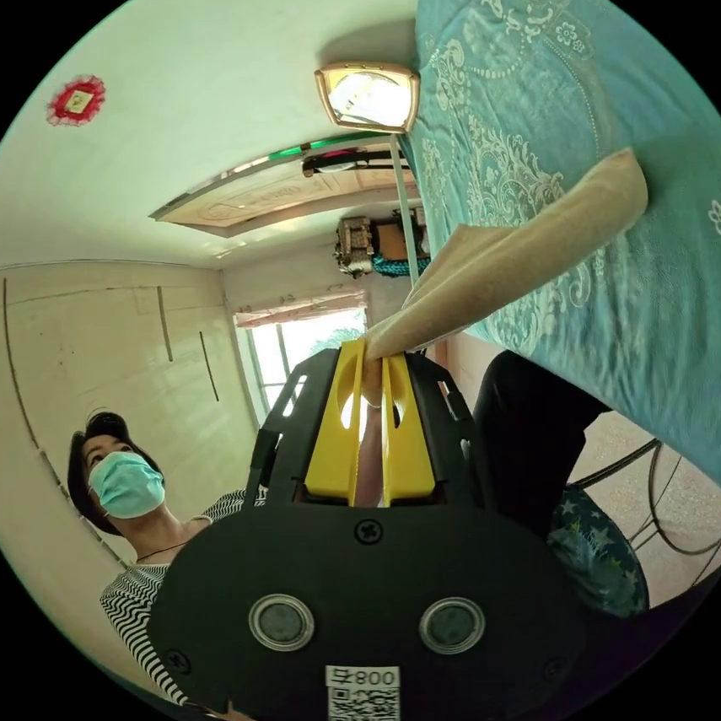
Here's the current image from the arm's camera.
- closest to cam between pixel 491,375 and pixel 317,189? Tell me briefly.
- Comparing pixel 491,375 and pixel 317,189, the smaller distance from the camera belongs to pixel 491,375.
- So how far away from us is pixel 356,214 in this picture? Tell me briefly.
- Looking through the camera, pixel 356,214 is about 6.5 feet away.
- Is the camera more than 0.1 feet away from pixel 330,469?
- yes
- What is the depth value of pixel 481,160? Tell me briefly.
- Relative to the camera, pixel 481,160 sits at a depth of 1.1 feet.
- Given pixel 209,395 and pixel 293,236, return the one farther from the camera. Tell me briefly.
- Of the pair pixel 209,395 and pixel 293,236, the one farther out is pixel 209,395.
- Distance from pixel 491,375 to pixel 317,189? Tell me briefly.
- Pixel 317,189 and pixel 491,375 are 5.9 feet apart.
